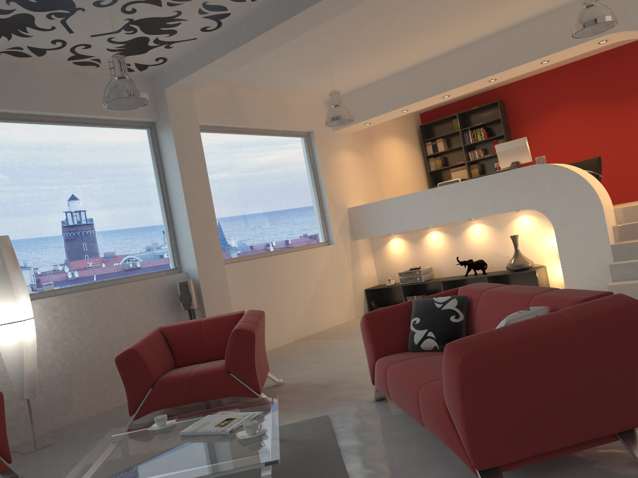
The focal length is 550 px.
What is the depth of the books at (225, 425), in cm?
317.4
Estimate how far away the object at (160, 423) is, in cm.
337.7
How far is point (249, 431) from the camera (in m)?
2.873
